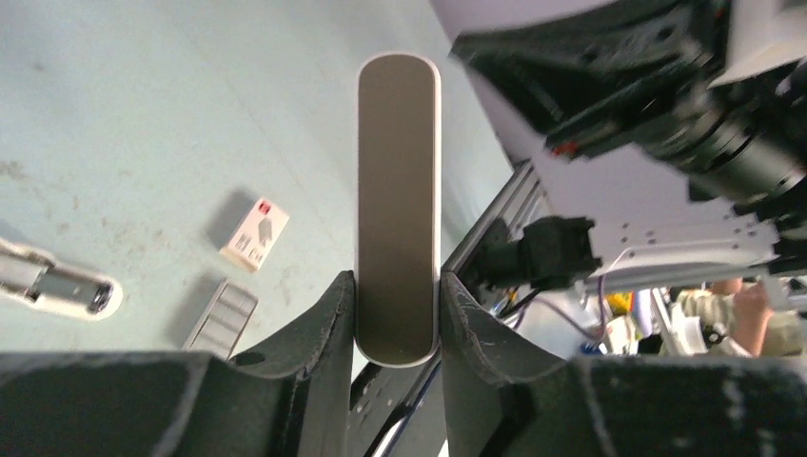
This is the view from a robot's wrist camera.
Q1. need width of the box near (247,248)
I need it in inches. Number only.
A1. 1.2

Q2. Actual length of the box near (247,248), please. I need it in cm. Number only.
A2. 5.5

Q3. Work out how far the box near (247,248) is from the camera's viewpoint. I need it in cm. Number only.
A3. 31.2

